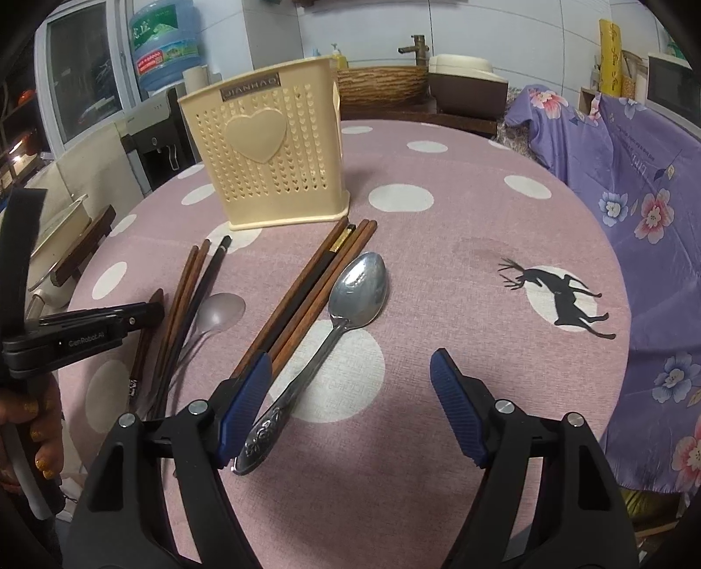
Give an estimate of the distance between pixel <439, 114> and pixel <560, 165>. Give it in cm.

37.0 centimetres

Give an estimate of the distance between pixel <479, 293> and pixel <531, 95>. Give it in cm.

76.1 centimetres

Give an estimate of the distance between pixel <558, 381> and pixel <176, 423>. Give it in cm.

19.0 centimetres

the camera and pixel <531, 95> less than 30 centimetres apart? Reply YES or NO.

NO

Pick the farther one: pixel <558, 381> or pixel <247, 106>.

Pixel <247, 106>

distance camera pixel <479, 293>
Give it in cm.

17.7 centimetres

